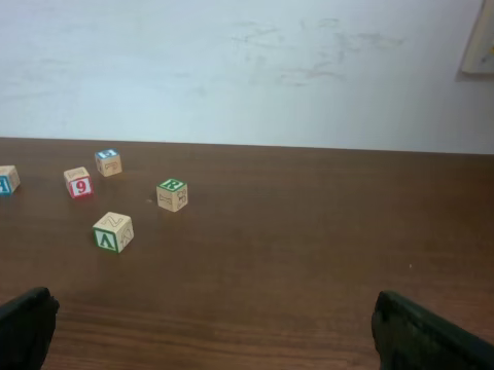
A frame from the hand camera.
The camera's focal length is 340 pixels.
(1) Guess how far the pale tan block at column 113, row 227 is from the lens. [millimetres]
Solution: 358 millimetres or so.
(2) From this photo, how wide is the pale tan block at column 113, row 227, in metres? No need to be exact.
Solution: Probably around 0.05 metres.
